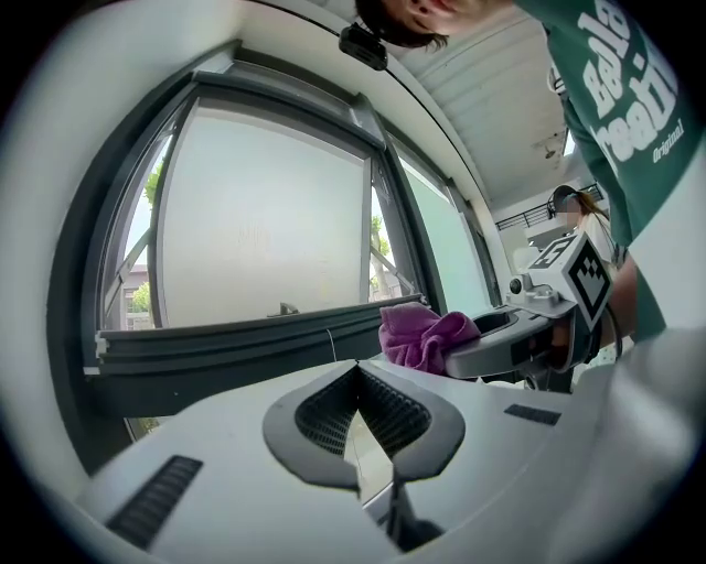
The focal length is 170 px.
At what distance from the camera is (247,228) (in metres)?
0.432

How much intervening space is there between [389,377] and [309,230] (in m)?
0.556

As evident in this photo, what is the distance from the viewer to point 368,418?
0.282ft

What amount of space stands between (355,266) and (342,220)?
191mm

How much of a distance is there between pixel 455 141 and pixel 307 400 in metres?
2.159

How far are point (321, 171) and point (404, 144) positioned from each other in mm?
1078

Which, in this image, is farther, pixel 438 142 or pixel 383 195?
pixel 438 142

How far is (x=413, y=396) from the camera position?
0.194 ft

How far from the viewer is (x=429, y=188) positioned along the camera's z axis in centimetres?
118.5

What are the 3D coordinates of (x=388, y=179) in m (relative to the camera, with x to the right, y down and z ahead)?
(0.171, -0.487, 0.704)

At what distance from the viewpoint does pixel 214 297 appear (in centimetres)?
37.0

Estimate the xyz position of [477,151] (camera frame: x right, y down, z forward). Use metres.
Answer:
(1.500, -1.577, 1.412)

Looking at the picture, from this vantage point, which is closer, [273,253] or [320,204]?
[273,253]

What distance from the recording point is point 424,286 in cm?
61.7

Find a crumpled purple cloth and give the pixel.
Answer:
[425, 337]

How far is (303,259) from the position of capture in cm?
54.1

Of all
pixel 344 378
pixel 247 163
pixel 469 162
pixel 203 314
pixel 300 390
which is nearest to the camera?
pixel 300 390

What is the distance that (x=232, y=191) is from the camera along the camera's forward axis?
401mm
